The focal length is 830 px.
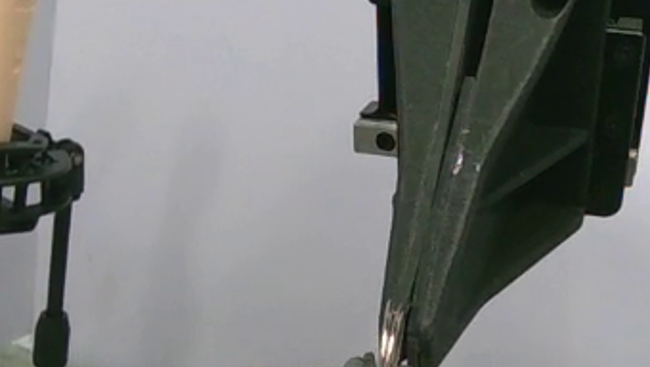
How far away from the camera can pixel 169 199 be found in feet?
2.721

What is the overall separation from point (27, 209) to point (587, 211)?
0.409 meters

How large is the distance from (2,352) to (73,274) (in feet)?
0.338

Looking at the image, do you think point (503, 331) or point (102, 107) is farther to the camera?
point (102, 107)

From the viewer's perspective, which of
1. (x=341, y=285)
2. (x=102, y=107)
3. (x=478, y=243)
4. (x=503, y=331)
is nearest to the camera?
(x=478, y=243)

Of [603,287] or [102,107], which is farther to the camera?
[102,107]

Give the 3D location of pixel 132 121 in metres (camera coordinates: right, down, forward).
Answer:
(-0.181, -0.057, 0.828)

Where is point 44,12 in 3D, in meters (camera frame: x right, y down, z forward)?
(-0.256, -0.155, 0.820)

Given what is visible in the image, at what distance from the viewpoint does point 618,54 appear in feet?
0.653

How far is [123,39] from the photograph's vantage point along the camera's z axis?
81.8 centimetres

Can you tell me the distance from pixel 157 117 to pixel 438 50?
26.30 inches

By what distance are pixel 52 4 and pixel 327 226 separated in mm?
332

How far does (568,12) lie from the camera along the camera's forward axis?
0.173m

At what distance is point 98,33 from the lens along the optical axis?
825 mm

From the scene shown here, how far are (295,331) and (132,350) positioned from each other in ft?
0.613

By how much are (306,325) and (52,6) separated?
38.4 centimetres

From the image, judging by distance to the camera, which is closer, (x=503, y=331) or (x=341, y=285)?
(x=503, y=331)

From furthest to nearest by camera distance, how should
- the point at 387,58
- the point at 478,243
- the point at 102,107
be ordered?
1. the point at 102,107
2. the point at 387,58
3. the point at 478,243

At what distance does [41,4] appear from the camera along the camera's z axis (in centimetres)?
81.3

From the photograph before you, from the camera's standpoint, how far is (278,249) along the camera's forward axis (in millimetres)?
797

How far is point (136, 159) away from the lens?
835 mm

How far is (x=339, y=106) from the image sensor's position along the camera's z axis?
2.472 ft

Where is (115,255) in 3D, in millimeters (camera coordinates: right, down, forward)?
(-209, 75, 861)
